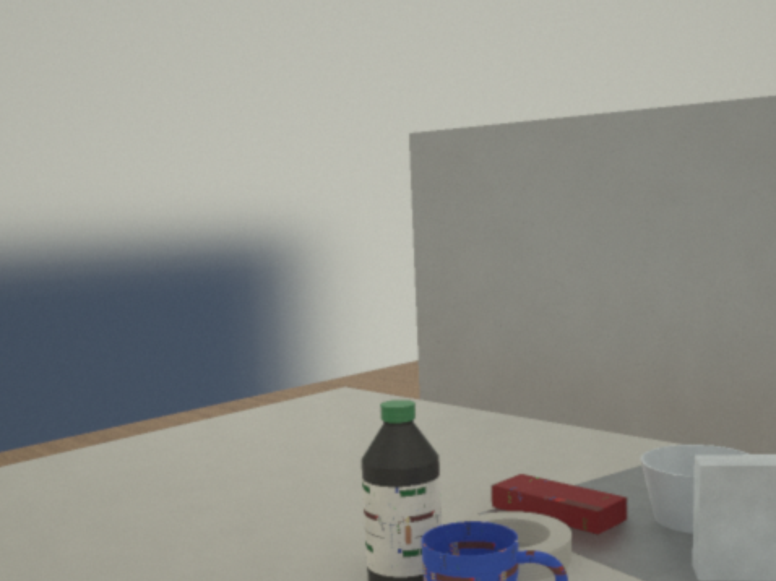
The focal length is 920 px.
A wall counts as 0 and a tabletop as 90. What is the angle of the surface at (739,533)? About 0 deg
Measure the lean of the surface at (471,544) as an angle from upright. About 1 deg
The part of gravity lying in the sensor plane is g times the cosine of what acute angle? About 6 deg
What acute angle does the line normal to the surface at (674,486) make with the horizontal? About 13 deg
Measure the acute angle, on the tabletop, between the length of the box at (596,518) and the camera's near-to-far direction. About 44 deg
